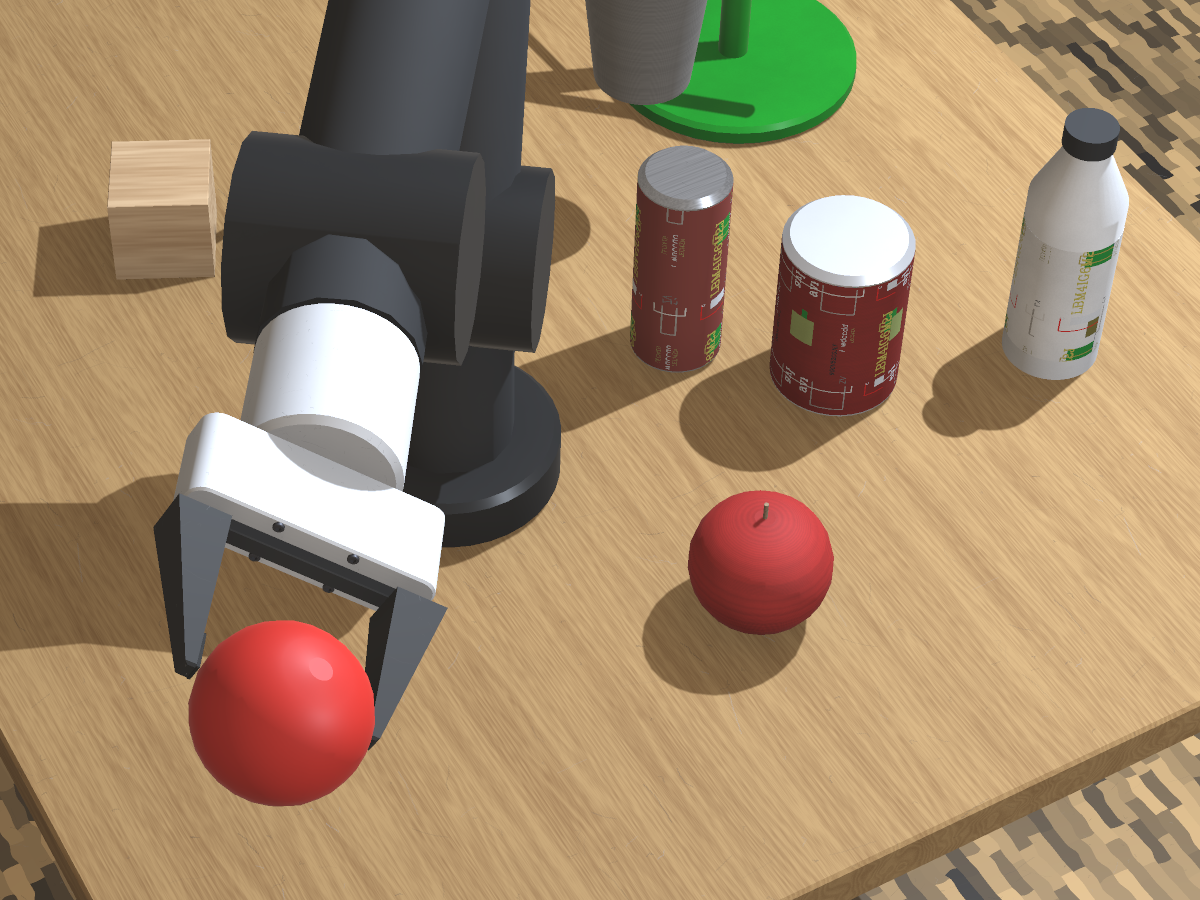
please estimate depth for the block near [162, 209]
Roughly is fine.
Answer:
6 feet
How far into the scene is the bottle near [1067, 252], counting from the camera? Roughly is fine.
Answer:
5 feet
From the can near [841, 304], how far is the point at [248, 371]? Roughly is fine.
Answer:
1 foot
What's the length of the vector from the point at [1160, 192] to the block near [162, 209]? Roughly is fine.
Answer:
4 feet
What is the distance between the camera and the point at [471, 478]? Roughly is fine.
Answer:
5 feet
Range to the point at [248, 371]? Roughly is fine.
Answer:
6 feet
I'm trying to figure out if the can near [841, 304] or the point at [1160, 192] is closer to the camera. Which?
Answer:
the can near [841, 304]
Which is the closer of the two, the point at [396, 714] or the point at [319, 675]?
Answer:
the point at [319, 675]
